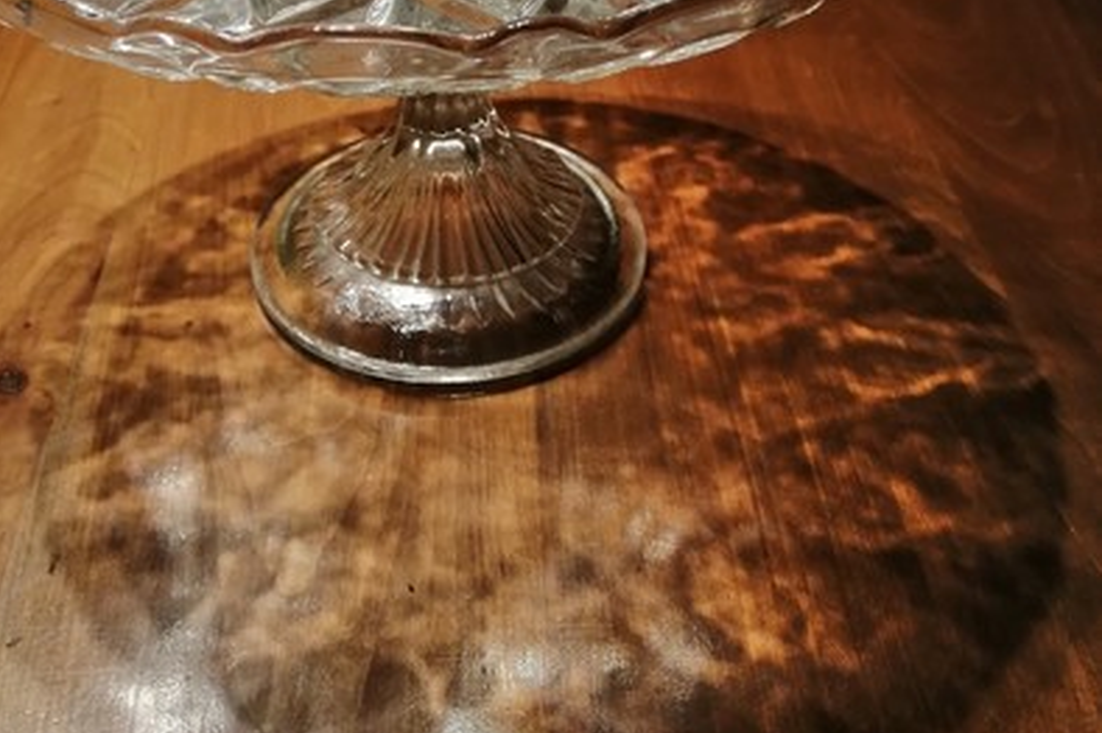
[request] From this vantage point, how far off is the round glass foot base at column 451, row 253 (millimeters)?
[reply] 746 mm
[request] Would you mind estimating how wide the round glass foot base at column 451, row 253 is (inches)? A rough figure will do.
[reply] 5 in
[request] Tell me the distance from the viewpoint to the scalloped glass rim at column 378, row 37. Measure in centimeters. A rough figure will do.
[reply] 58 cm
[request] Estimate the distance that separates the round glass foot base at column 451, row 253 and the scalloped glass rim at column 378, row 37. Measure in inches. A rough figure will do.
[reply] 7 in
